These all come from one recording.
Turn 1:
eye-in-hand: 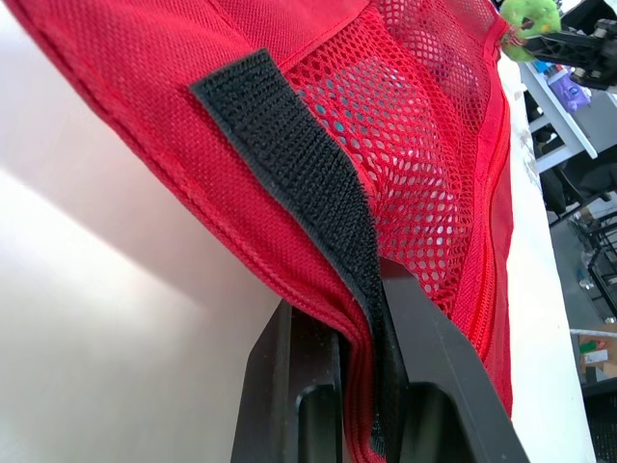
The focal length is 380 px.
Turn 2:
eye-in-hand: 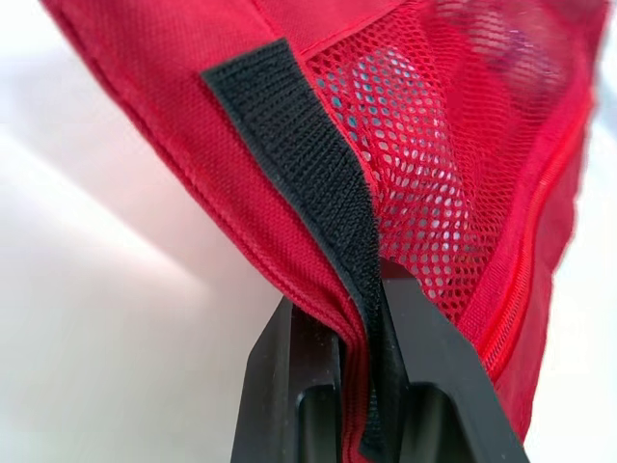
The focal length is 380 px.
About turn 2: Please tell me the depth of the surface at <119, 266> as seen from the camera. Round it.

11 centimeters

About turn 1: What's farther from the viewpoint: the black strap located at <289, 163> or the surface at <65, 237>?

the surface at <65, 237>

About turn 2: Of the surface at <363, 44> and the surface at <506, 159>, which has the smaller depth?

the surface at <363, 44>

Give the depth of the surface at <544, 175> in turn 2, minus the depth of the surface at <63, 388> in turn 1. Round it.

8 centimeters

